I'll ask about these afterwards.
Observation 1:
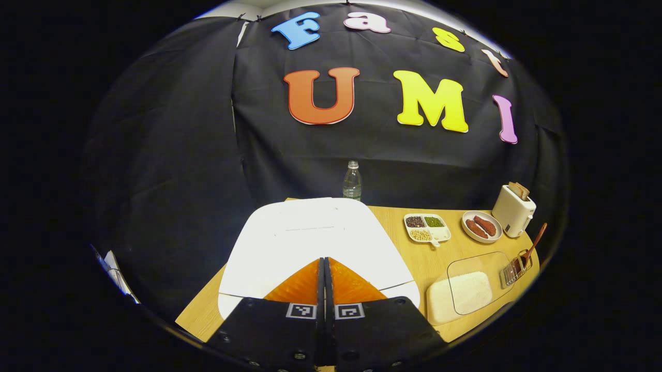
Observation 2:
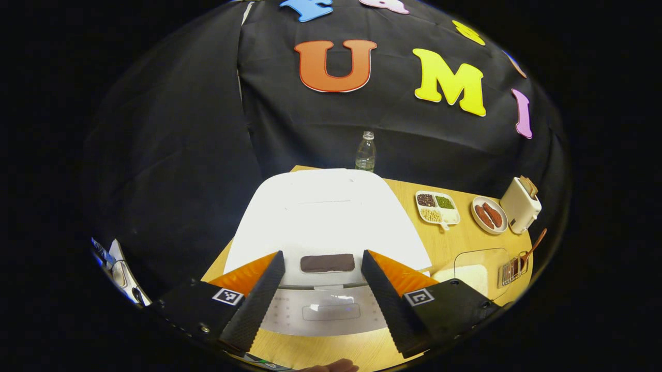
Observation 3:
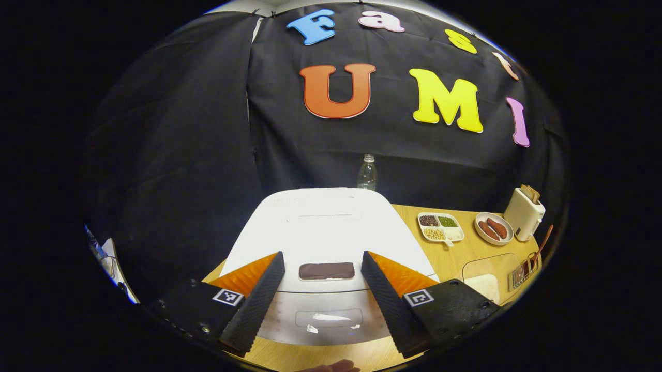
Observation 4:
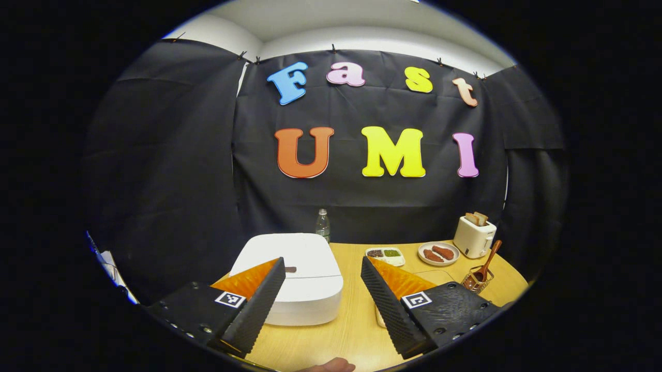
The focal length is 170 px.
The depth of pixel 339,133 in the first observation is 65.4 centimeters.
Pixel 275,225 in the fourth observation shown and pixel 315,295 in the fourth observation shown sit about 74.2 centimeters from each other.
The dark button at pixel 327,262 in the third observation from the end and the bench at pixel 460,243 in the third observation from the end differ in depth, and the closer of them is the dark button.
